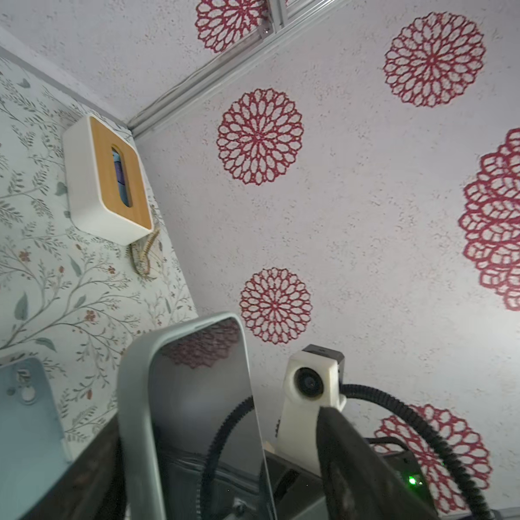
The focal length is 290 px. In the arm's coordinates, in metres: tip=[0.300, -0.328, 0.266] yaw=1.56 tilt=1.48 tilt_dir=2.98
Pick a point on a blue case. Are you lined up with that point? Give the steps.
Blue case: at (11, 427)
Where the gripper would land, going straight down: left of the image
Error right in the image ≈ 0.057 m
Error up in the image ≈ 0.083 m
Image right, in the arm's axes = (cos(yaw), sin(yaw)) = (cos(1.56), sin(1.56)) = (0.011, 1.000)
Image up, in the arm's axes = (-sin(yaw), cos(yaw)) = (-1.000, 0.011)
Move = error right × image right + error up × image up = 0.057 × (0.011, 1.000) + 0.083 × (-1.000, 0.011) = (-0.082, 0.058) m
Goal = tip + move = (0.300, -0.328) + (-0.082, 0.058) = (0.218, -0.270) m
Distance to move = √((-0.082)² + 0.058²) = 0.100 m
Lined up (within 0.02 m)? 0.100 ≥ 0.02, so no
